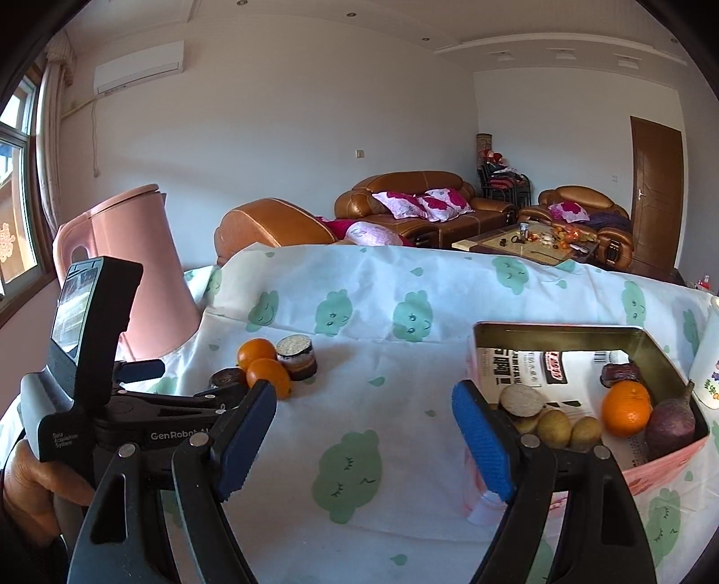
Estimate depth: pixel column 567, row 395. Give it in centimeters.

The depth is 18.0 cm.

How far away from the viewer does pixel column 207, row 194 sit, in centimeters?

Somewhere near 183.0 cm.

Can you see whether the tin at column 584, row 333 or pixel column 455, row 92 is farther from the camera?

Pixel column 455, row 92 is the farther one.

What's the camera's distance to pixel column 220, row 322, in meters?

Close to 0.329 m.

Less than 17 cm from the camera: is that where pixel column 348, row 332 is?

no

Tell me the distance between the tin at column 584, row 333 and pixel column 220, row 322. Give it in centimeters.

~41.5 cm

